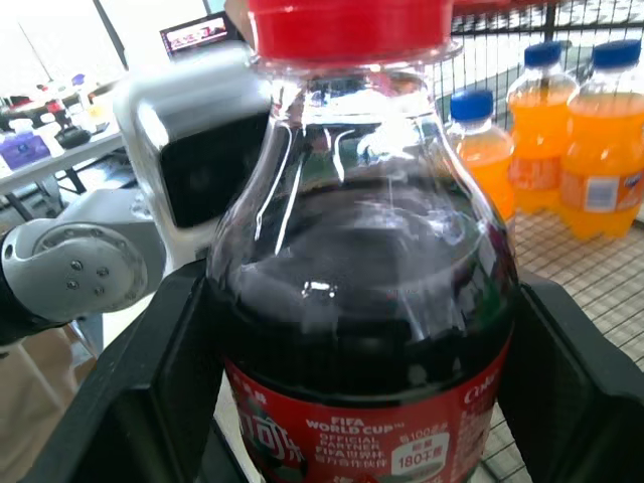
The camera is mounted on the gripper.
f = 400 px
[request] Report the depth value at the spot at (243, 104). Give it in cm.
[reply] Looks like 10.7 cm.
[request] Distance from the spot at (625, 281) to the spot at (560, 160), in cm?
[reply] Best guess: 11.7 cm.
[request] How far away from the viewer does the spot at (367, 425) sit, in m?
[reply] The spot at (367, 425) sits about 0.060 m away.
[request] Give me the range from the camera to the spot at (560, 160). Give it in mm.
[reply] That's 359 mm.
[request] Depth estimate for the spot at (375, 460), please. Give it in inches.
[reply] It's 2.5 in away.
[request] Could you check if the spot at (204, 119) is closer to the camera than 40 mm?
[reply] nope
